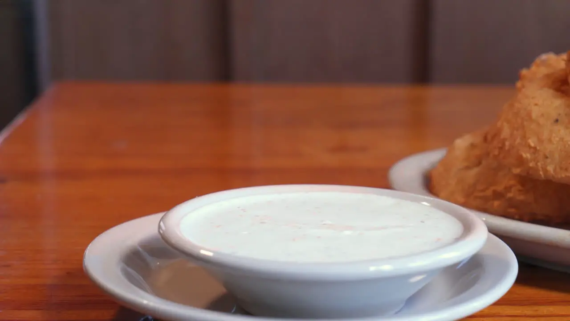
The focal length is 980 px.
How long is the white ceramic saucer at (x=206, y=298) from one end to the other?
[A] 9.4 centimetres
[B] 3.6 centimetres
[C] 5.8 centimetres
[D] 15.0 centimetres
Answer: D
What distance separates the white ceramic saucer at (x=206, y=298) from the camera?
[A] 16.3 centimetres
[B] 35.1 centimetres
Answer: B
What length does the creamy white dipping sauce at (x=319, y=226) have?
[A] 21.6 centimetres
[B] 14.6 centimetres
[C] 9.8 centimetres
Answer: C
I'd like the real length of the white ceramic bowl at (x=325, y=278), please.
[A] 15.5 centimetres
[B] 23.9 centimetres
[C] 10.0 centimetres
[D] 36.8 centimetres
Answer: C
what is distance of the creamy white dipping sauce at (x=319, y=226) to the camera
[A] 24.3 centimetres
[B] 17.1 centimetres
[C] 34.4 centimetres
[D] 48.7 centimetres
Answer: C
